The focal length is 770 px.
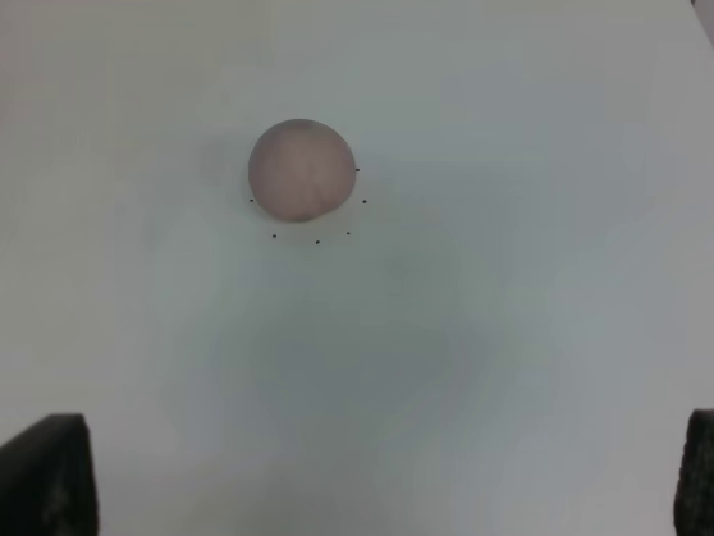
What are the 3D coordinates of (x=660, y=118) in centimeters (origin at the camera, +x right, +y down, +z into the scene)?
(21.8, -10.7, 55.9)

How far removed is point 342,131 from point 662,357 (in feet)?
0.898

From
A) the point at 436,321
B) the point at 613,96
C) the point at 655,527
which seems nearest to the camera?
the point at 655,527

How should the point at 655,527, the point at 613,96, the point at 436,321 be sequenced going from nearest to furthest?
the point at 655,527, the point at 436,321, the point at 613,96

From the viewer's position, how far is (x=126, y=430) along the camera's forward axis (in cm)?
41.8

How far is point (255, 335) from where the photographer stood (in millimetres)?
454

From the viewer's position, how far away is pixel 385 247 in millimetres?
494

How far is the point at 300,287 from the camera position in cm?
47.6

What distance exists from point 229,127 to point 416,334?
0.235 meters

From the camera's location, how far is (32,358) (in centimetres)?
45.1

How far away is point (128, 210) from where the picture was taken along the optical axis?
52.8 centimetres

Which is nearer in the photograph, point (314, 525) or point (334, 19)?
point (314, 525)

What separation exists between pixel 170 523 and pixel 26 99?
0.389 meters

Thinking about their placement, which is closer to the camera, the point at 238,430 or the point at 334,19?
the point at 238,430

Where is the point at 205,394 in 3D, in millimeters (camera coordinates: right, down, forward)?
(-84, 71, 430)

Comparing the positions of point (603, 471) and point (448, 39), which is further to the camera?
point (448, 39)

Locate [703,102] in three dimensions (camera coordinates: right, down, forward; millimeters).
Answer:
(251, -120, 566)

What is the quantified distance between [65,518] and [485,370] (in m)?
0.342

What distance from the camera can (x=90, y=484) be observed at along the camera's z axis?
11.8 cm

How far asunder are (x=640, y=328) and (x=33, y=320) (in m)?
0.358

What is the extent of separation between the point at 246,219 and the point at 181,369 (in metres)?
0.121

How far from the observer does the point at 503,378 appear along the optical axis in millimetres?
426

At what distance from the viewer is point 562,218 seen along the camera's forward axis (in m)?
0.501
